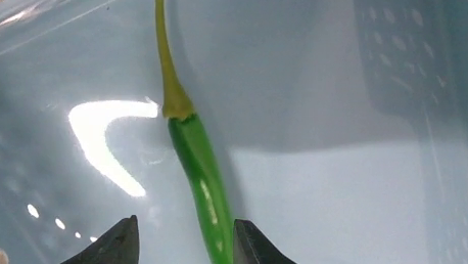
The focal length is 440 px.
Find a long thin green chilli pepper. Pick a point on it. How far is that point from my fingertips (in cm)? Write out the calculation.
Where the fingertips would meet: at (185, 227), depth ≈ 14.9 cm
Long thin green chilli pepper: at (190, 140), depth ≈ 16.6 cm
Ahead = object depth − fingertip depth = 16.6 − 14.9 = 1.7 cm
Right of the fingertips ≈ 0.1 cm
Down from the fingertips ≈ -3.0 cm
Total distance = √(ahead² + right² + down²) = √(1.7² + 0.1² + (-3.0)²) = 3.4 cm
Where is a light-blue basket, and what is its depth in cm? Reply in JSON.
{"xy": [401, 58], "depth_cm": 16.7}
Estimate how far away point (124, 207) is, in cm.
19.4
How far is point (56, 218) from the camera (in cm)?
19.7
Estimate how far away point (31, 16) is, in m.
0.155
